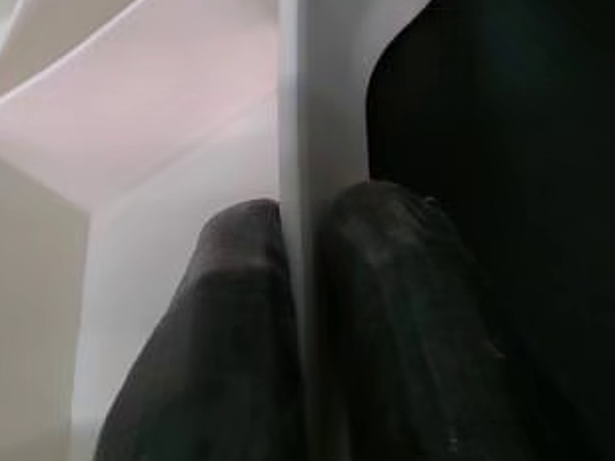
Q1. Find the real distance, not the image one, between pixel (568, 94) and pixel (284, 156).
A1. Estimated: 5.8cm.

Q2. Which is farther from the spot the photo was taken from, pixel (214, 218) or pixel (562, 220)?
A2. It would be pixel (562, 220).

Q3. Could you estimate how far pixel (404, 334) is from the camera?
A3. That's 6.6cm.

